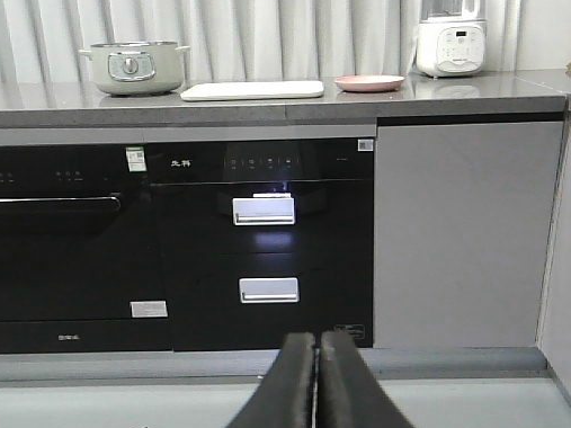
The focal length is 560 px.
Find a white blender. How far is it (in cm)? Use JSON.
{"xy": [452, 27], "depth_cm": 169.9}
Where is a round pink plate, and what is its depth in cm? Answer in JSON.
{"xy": [390, 82], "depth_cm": 149.8}
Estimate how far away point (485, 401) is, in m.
1.560
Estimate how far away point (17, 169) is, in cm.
145.2
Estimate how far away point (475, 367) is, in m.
1.679
